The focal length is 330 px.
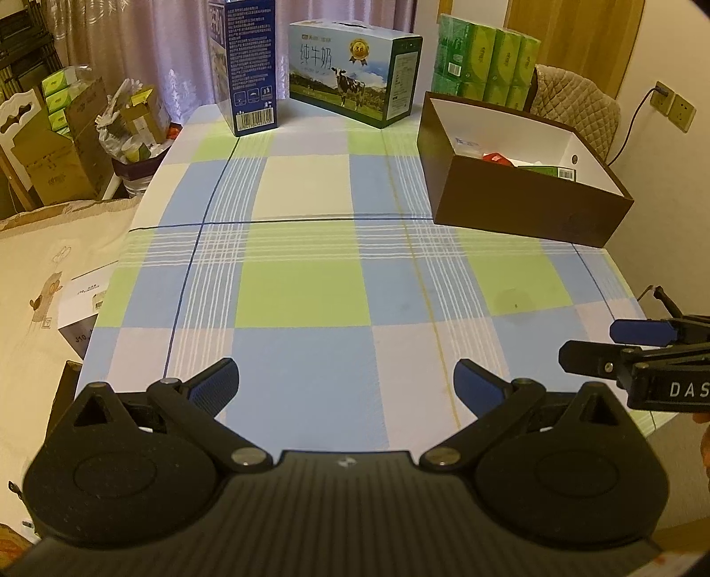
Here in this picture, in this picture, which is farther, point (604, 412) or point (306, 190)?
point (306, 190)

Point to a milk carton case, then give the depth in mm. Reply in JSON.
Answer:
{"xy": [355, 73], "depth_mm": 582}

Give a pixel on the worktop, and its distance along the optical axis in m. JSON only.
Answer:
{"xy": [306, 284], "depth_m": 0.388}

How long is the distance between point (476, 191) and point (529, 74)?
493 mm

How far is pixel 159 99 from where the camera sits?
0.94m

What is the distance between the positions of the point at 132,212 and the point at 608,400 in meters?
1.09

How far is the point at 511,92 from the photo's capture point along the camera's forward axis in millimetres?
617

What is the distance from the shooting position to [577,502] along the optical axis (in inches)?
1.51

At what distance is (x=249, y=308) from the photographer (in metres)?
0.36

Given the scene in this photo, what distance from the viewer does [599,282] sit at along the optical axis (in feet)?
1.37

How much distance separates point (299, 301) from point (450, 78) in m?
0.56

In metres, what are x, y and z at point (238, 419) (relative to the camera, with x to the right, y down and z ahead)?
(-0.102, 0.129, 0.281)

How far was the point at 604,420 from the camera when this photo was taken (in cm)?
6.5

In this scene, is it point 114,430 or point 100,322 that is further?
point 100,322

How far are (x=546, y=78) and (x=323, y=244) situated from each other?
0.77 m

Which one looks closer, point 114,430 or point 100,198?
point 114,430

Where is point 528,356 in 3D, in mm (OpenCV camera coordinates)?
(212, 86, 339)

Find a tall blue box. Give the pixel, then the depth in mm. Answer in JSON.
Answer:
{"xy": [248, 66], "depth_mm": 491}

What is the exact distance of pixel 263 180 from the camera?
511 mm

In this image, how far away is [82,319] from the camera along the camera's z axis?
0.41 meters
